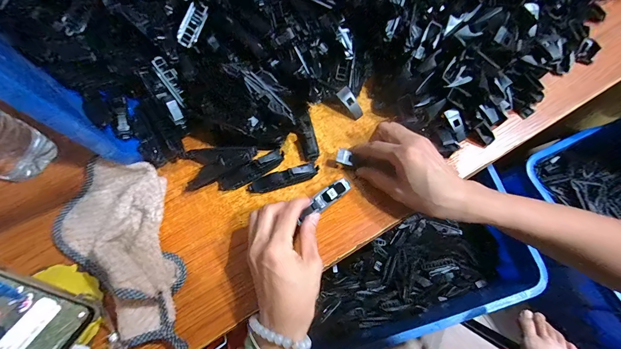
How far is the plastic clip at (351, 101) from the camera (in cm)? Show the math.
Edges: (340, 89), (361, 116)
Actual size ≈ 4.3 cm
Size in pixels = sqrt((361 - 340)^2 + (116 - 89)^2) = 34 px
Focal length ≈ 290 px
Depth = focal length * actual size / size in pixels = 290 * 4.3 / 34 = 36.7 cm
